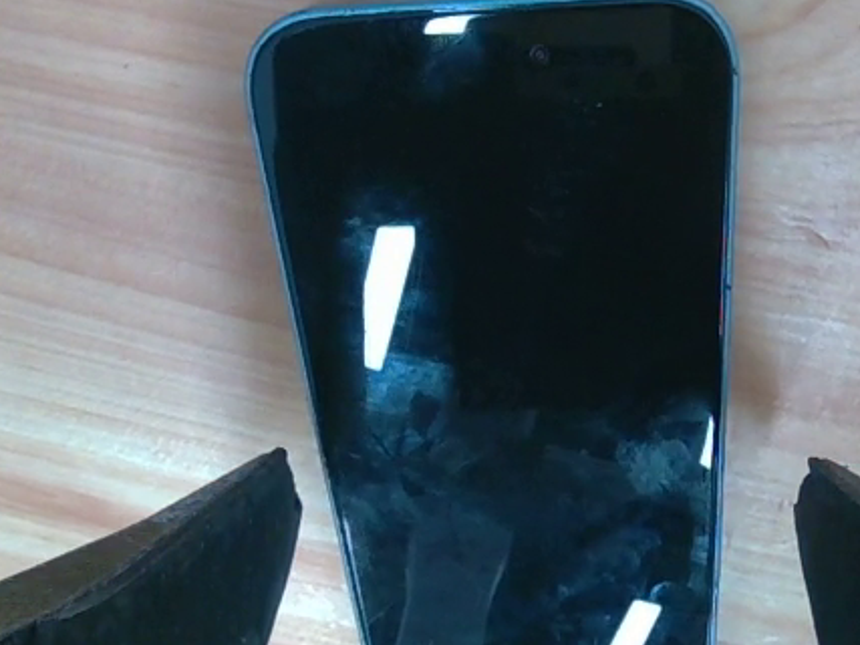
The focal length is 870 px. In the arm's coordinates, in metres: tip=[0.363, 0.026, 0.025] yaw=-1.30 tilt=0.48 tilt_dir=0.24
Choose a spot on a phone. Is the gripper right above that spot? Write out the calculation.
Phone: pixel (492, 136)
Where the gripper would land: (544, 450)
Error right in the picture: about -0.009 m
Error up in the picture: about 0.055 m
Picture right, in the arm's axes = (cos(yaw), sin(yaw)) = (cos(-1.30), sin(-1.30)) = (0.267, -0.964)
Picture up, in the arm's axes = (-sin(yaw), cos(yaw)) = (0.964, 0.267)
Move = error right * picture right + error up * picture up = -0.009 * (0.267, -0.964) + 0.055 * (0.964, 0.267) = (0.051, 0.023) m
New position = tip + move = (0.363, 0.026) + (0.051, 0.023) = (0.414, 0.049) m
Distance to move = sqrt(0.051^2 + 0.023^2) = 0.056 m
Lined up (within 0.02 m)? 0.056 >= 0.02, so no
